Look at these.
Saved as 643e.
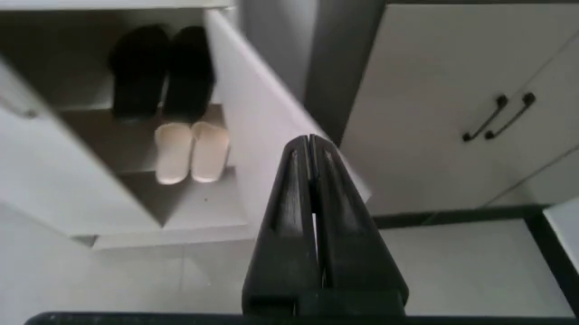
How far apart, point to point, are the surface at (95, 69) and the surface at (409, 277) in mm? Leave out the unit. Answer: 965
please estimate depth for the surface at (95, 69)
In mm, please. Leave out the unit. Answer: 527
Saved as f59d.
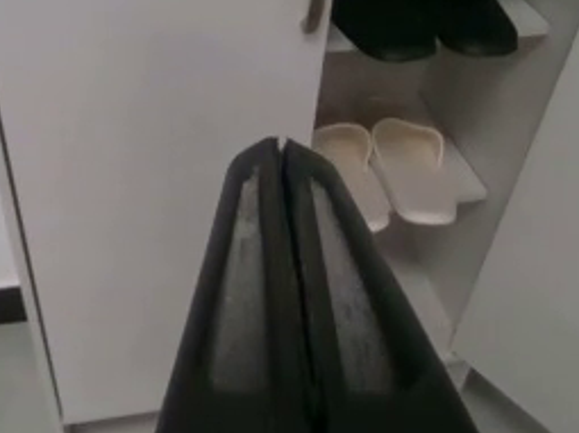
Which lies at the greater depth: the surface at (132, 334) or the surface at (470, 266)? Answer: surface at (470, 266)
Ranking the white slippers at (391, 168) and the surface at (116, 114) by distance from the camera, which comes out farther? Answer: white slippers at (391, 168)
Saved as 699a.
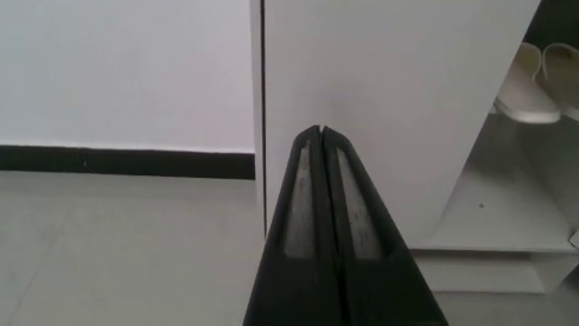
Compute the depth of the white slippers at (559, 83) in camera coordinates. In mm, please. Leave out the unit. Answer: 466
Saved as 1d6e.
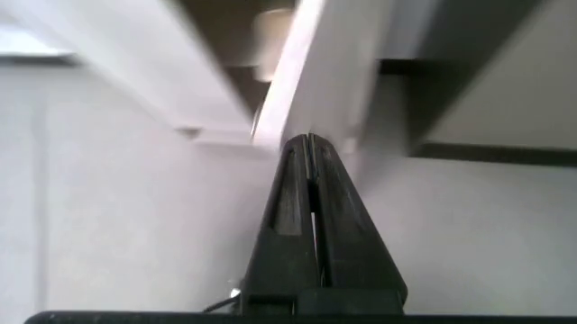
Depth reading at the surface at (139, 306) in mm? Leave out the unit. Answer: 898
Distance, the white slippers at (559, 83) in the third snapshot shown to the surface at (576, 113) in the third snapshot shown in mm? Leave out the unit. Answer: 60
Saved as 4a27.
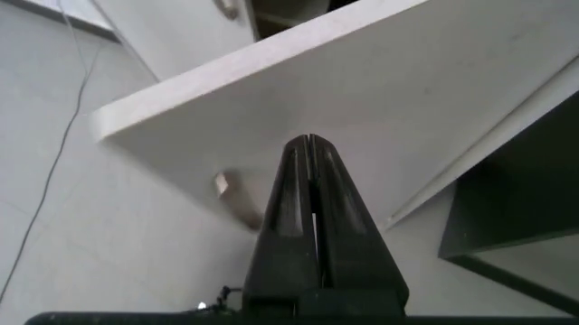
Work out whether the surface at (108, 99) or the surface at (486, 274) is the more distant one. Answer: surface at (108, 99)
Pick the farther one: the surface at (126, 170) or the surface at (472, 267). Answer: surface at (126, 170)
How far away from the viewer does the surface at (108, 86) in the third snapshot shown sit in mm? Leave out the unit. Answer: 640
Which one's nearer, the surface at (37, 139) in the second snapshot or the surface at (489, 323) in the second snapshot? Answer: surface at (37, 139) in the second snapshot
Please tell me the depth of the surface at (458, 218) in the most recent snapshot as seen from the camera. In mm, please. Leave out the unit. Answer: 703
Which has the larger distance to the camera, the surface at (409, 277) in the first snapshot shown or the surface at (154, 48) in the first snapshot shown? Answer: surface at (409, 277) in the first snapshot shown
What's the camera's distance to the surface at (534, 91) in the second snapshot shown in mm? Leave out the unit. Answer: 662
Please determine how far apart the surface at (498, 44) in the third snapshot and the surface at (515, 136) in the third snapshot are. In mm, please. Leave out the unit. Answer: 417
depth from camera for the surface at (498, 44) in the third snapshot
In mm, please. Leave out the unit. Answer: 331
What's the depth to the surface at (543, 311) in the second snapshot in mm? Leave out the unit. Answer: 719
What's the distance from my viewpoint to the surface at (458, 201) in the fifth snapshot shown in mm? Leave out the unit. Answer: 740
